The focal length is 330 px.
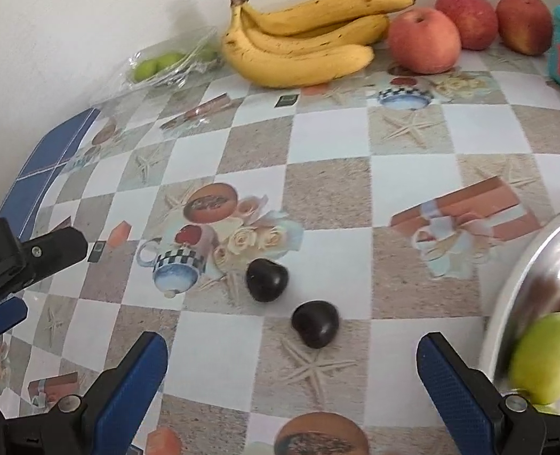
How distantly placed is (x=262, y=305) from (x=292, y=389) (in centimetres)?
5.8

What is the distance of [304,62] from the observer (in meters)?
0.295

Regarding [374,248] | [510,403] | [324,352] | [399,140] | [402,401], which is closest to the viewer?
[510,403]

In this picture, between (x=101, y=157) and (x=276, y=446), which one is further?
(x=101, y=157)

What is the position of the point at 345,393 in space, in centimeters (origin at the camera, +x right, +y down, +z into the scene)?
(3.5, 9.1, 16.0)

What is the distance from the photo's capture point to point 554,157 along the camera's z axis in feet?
0.600

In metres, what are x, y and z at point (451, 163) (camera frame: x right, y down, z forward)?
(0.124, -0.048, 0.212)

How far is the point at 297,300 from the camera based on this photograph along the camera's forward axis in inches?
7.85

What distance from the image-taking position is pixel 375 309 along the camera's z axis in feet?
0.590

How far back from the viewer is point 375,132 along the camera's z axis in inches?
9.78

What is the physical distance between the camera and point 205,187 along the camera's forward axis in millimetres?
282

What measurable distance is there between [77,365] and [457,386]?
0.937 feet

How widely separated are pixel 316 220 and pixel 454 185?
0.101 m

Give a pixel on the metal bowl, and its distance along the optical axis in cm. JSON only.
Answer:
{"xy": [530, 263], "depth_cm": 13.1}

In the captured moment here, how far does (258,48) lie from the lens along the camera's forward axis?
325mm

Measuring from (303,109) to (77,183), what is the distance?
0.303 m

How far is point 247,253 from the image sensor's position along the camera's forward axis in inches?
9.08

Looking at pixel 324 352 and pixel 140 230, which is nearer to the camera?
pixel 324 352
